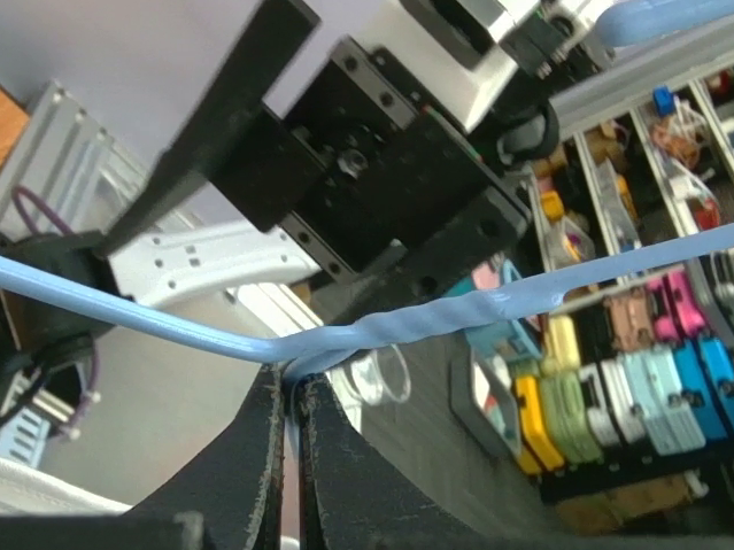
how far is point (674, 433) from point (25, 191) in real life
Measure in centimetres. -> 377.4
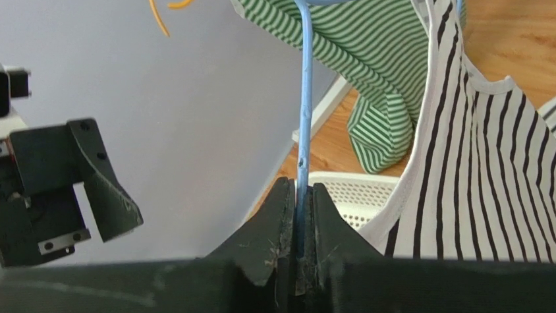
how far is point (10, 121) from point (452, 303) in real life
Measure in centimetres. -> 37.7
